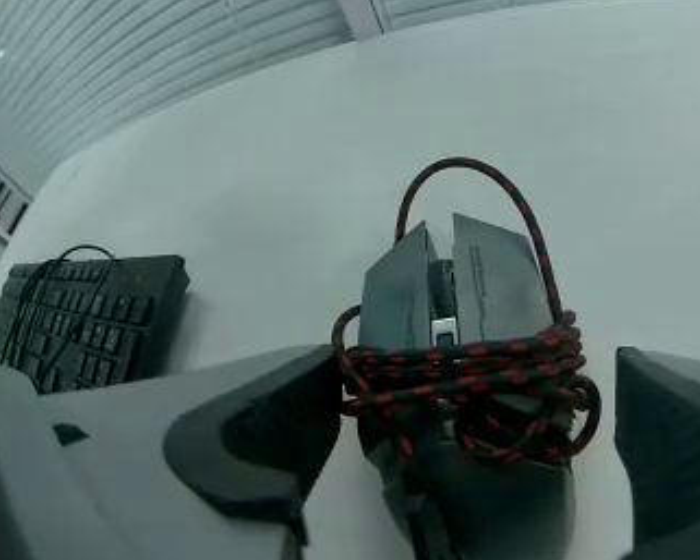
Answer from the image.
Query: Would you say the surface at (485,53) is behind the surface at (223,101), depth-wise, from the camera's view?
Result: no
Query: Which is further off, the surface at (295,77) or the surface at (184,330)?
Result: surface at (295,77)
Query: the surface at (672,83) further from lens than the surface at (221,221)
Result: no
